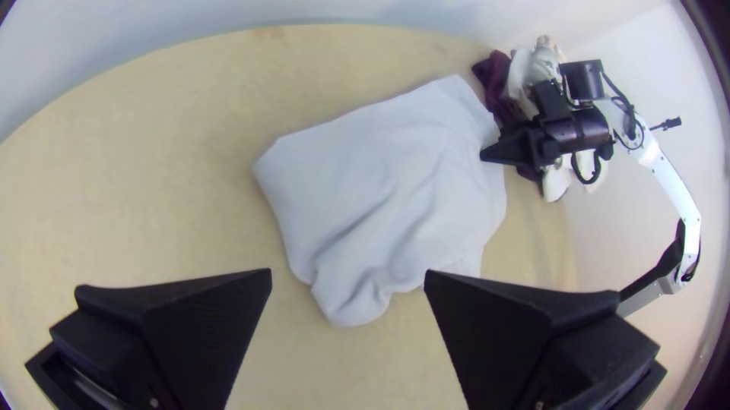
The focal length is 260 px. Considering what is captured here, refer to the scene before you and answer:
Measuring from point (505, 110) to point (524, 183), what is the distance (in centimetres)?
14.8

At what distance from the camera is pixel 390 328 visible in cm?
25.9

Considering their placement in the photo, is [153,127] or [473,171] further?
[473,171]

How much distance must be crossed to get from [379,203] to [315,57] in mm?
199

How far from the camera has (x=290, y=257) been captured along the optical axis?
0.226 m

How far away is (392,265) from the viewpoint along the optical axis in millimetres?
240

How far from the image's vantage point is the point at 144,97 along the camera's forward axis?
19.0 cm

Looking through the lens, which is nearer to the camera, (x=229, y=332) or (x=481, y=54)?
(x=229, y=332)

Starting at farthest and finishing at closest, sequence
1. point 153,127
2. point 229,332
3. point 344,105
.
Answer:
1. point 344,105
2. point 153,127
3. point 229,332

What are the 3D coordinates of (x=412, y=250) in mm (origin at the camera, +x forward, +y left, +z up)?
(244, -63, -39)

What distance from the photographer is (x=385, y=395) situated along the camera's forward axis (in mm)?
241

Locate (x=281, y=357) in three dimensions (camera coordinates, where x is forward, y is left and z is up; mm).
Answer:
(208, 59, -136)

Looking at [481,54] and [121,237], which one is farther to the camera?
[481,54]

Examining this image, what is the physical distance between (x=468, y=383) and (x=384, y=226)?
0.588 ft

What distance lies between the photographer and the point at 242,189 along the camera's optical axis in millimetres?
223

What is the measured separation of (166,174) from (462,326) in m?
0.243

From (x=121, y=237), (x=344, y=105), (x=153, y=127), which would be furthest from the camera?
(x=344, y=105)

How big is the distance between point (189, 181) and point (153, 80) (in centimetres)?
12.8

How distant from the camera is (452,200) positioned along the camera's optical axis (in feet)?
0.879

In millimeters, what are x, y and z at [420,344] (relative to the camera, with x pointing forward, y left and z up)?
(271, -87, -158)

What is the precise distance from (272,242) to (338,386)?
0.161 metres

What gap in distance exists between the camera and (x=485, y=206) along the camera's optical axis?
29.3cm

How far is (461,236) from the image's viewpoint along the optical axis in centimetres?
27.4
